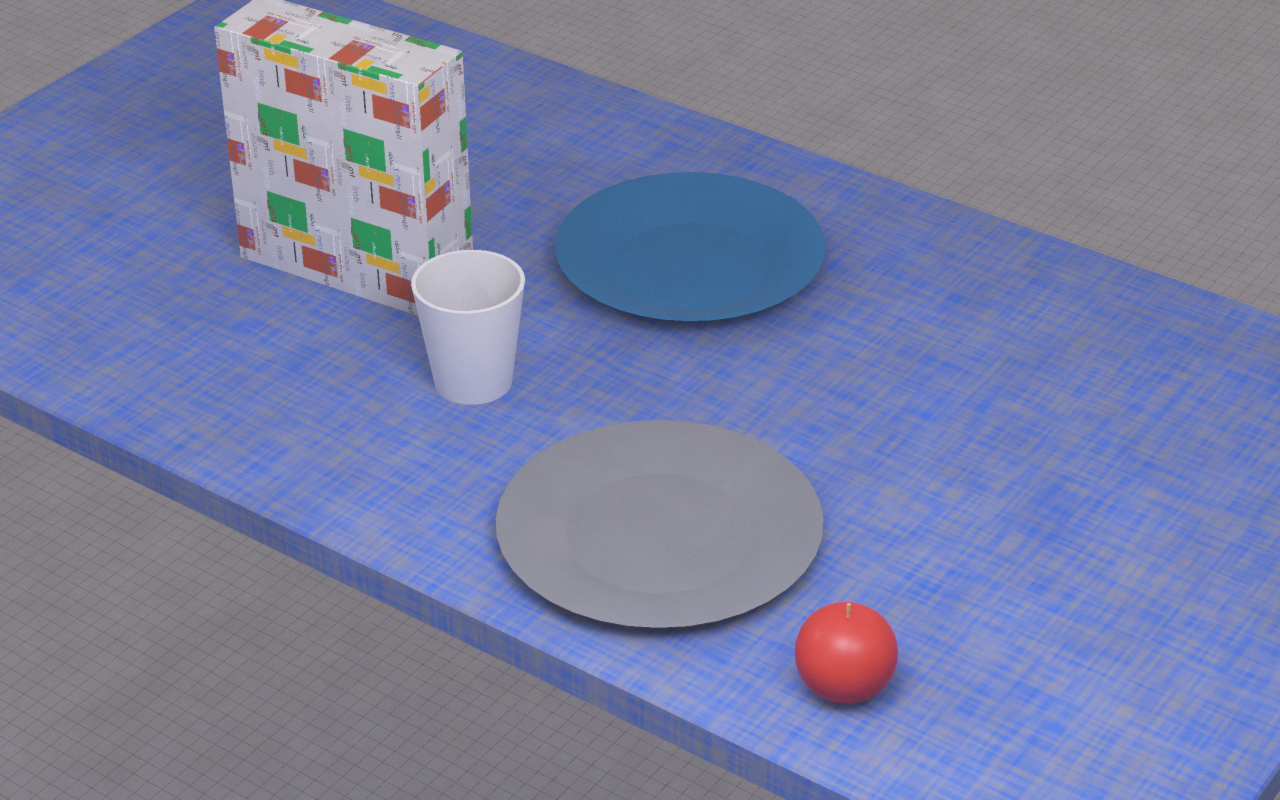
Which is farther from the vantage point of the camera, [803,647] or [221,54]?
[221,54]

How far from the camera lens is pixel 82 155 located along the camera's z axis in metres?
2.186

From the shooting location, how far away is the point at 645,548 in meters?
1.771

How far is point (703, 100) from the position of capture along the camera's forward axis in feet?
12.765

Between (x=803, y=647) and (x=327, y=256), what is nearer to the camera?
(x=803, y=647)

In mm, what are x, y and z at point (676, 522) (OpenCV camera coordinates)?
(25, 83, 1793)

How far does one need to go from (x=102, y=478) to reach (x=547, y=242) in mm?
1265

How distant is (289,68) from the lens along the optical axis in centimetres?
192.5

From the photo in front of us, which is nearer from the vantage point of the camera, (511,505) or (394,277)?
(511,505)

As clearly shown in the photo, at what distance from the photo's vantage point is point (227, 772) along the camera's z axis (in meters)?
2.785

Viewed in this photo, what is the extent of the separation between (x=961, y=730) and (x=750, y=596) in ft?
0.552

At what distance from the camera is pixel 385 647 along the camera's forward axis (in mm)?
2940

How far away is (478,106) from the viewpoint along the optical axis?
2245mm

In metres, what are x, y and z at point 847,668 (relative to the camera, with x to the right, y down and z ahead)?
(0.126, 0.163, 1.619)

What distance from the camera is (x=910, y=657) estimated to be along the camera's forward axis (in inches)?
66.51

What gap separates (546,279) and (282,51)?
10.67 inches

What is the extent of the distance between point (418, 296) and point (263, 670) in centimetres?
114.0
